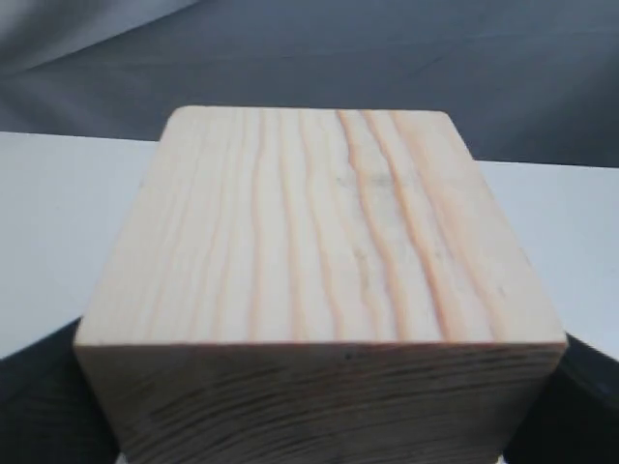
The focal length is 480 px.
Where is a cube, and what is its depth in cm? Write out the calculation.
Pixel: (319, 295)
Edges: (98, 285), (541, 285)
Span in pixels = 541 - 98 = 443 px
Real span ≈ 6.7 cm
Distance from the camera = focal length × real span / span in pixels = 480 × 6.7 / 443 = 7.3 cm
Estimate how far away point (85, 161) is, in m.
0.466
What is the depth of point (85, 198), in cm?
42.7
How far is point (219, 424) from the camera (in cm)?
5.8
